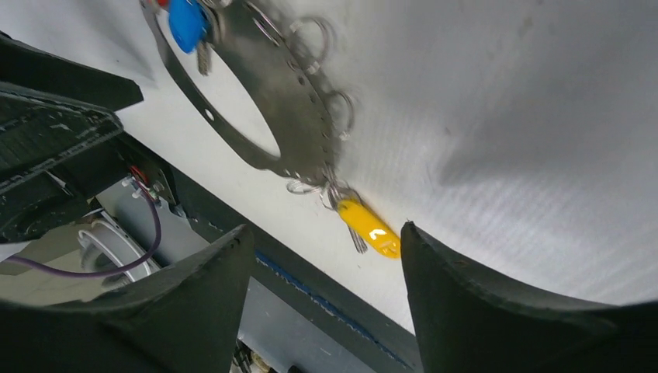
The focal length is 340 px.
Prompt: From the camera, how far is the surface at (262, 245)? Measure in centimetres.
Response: roughly 32.4 centimetres

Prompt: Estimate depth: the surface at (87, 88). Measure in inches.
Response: roughly 9.0 inches

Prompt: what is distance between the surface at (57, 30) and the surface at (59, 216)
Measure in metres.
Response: roughly 0.181 metres

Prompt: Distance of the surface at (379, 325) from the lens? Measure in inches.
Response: roughly 10.8 inches

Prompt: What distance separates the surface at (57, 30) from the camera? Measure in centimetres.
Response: roughly 31.0 centimetres

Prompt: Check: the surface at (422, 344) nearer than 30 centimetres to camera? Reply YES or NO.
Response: YES

